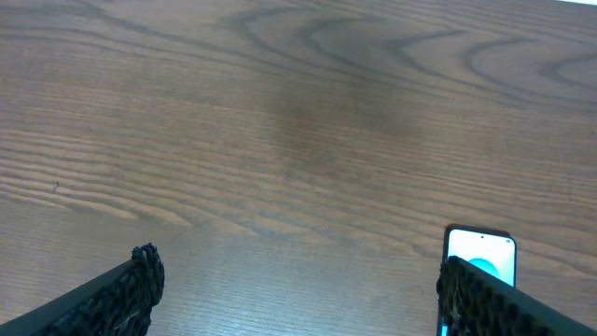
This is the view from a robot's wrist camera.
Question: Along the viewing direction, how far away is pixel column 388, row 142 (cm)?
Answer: From the viewpoint of this photo, pixel column 388, row 142 is 35.4 centimeters away.

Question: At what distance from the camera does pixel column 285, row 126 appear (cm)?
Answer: The depth of pixel column 285, row 126 is 35.5 centimeters.

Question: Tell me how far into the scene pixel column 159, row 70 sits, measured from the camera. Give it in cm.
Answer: The estimated depth of pixel column 159, row 70 from the camera is 36.5 centimeters.

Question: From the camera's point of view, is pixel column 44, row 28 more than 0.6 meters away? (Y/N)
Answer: N

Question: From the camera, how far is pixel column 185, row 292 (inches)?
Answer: Pixel column 185, row 292 is at a depth of 12.5 inches.

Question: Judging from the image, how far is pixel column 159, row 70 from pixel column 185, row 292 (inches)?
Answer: The Euclidean distance from pixel column 159, row 70 to pixel column 185, row 292 measures 10.2 inches.

